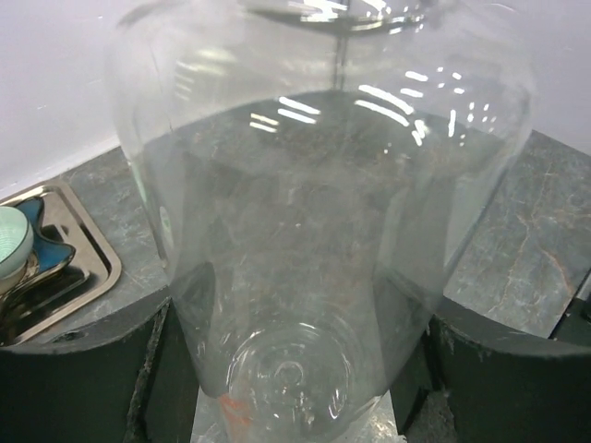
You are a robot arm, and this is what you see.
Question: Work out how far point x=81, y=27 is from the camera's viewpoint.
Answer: 54.0 centimetres

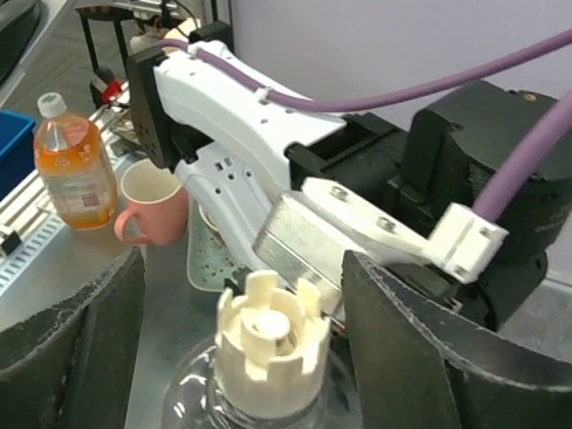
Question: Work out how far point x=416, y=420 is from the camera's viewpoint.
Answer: 9.0 centimetres

